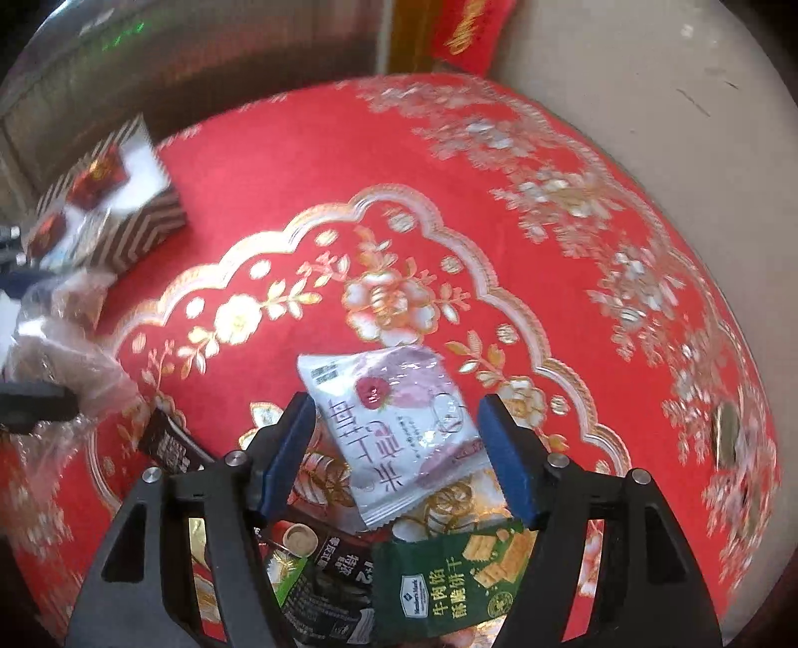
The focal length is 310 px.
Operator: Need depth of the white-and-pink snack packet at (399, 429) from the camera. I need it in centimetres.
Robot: 11.8
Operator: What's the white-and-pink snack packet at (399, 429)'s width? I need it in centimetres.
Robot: 5.5
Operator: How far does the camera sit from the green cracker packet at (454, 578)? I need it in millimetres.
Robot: 96
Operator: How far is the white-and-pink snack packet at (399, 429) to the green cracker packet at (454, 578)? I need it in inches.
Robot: 2.9
